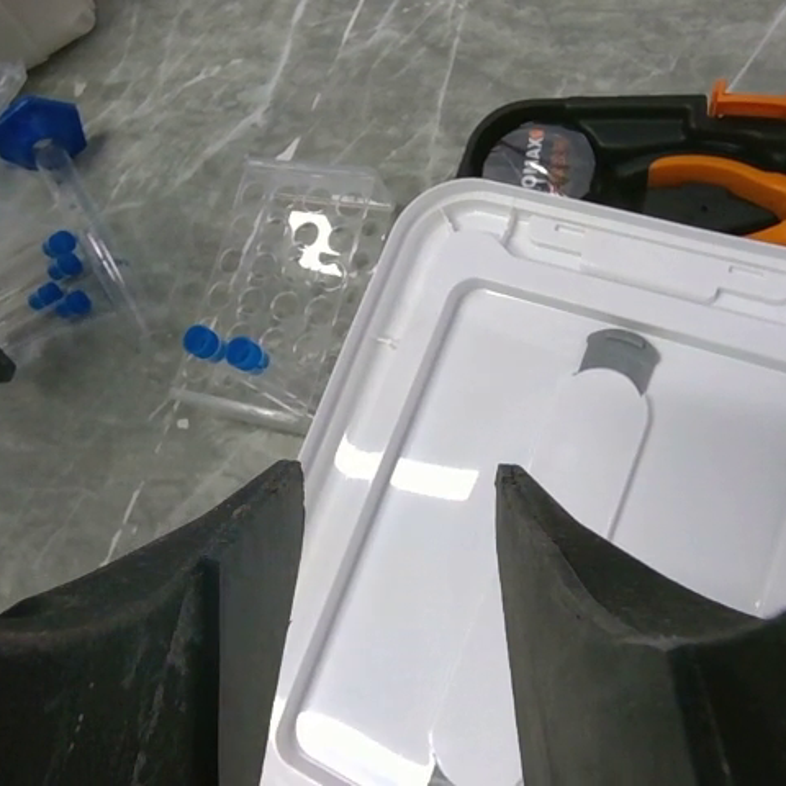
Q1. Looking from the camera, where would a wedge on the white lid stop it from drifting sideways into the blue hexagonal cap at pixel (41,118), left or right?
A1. left

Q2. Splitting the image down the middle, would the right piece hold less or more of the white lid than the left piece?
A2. more

